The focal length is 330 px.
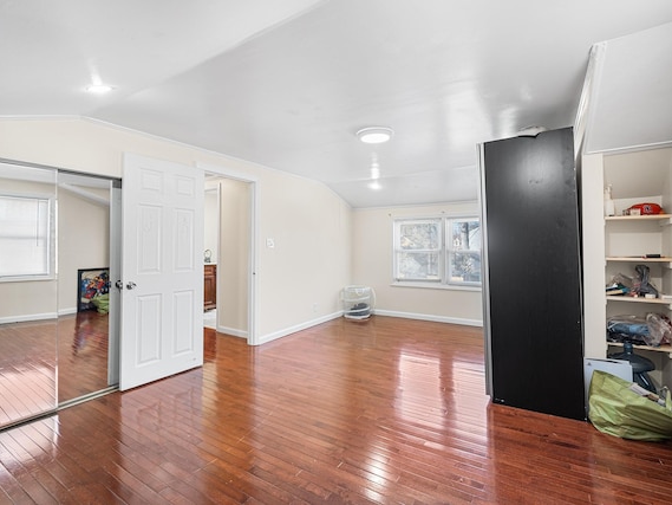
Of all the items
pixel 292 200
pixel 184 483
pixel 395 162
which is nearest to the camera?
pixel 184 483

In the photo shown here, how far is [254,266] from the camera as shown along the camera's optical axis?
443cm

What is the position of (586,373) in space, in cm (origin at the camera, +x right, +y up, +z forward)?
(193, -93, 256)

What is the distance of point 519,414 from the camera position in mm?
2600

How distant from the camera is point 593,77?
1.95 m

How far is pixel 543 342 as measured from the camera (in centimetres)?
259

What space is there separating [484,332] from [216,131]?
3.01 meters

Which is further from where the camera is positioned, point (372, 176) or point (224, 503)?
point (372, 176)

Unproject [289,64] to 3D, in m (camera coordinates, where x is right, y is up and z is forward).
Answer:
(-0.27, 1.11, 1.98)

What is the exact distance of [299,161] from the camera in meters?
4.28

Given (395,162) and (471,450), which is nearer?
(471,450)

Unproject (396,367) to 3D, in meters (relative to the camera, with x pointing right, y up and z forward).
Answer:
(0.66, -1.25, 3.65)

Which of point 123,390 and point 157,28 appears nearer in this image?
point 157,28

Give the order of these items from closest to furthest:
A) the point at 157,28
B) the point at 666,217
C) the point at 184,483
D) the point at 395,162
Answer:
the point at 157,28 → the point at 184,483 → the point at 666,217 → the point at 395,162

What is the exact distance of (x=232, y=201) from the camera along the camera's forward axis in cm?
503

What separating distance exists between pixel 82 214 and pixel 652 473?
186 inches

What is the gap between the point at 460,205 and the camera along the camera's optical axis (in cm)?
569

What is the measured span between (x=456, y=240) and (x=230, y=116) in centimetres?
433

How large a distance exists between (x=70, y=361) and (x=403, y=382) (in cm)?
340

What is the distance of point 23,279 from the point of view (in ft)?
9.03

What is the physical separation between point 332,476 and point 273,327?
298cm

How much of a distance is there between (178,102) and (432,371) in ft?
11.0

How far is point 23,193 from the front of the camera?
2.65m
